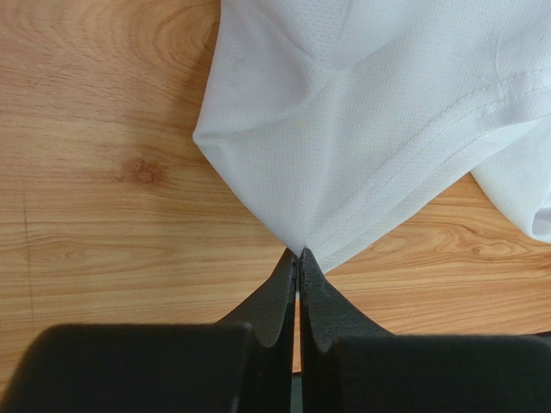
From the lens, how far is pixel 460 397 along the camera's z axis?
2.8 cm

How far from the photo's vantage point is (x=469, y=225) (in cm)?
20.3

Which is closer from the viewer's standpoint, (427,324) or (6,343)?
(6,343)

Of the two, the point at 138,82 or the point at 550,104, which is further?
the point at 550,104

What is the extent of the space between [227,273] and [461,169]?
0.120m

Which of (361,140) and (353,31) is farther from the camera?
(361,140)

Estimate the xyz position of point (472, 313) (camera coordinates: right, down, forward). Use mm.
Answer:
(129, 70, 234)

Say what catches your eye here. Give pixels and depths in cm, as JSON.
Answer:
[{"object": "white cloth", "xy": [376, 103], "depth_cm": 15.0}]

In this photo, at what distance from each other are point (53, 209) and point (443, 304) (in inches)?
8.31

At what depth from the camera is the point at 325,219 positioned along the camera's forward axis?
15.5 centimetres

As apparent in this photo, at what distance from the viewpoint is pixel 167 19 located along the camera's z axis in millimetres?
129

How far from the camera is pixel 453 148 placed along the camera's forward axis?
0.164 metres

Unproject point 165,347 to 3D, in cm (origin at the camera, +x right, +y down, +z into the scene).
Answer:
(-1.0, 1.2, 3.3)

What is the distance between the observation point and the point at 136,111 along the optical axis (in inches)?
5.42

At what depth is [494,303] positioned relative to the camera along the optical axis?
0.772ft

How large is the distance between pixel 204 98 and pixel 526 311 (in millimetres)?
258

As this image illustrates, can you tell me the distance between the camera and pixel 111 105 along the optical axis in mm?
135

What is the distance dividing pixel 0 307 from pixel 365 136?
161 mm
